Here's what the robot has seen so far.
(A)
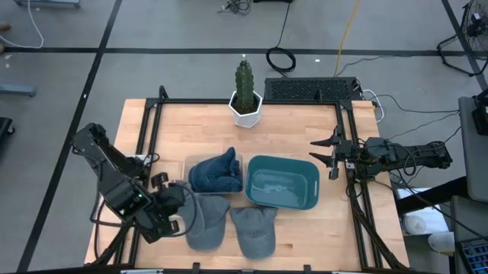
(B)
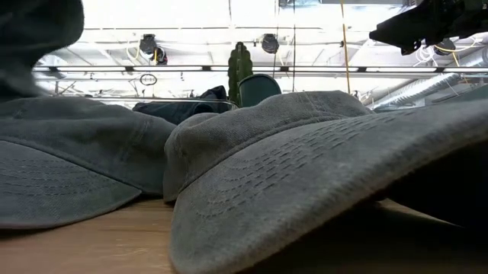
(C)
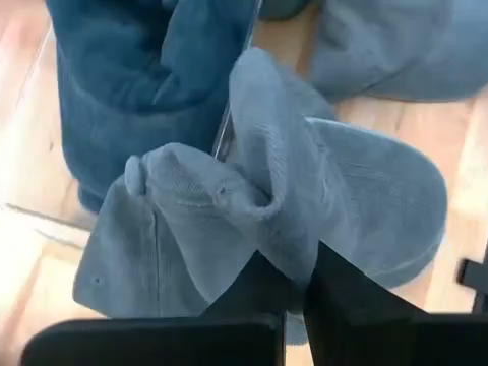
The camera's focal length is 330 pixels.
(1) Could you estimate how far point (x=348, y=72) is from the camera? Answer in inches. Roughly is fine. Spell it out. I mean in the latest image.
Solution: Eleven inches
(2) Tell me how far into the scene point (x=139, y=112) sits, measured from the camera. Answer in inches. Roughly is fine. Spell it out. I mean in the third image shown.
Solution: Nine inches
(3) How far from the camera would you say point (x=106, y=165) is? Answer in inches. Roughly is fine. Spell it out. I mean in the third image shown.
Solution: Ten inches
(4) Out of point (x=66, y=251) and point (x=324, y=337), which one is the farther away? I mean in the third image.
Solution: Point (x=66, y=251)
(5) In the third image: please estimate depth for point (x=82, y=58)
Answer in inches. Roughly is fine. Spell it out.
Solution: Nine inches
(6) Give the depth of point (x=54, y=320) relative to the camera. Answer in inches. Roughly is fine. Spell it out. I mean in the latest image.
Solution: Thirteen inches
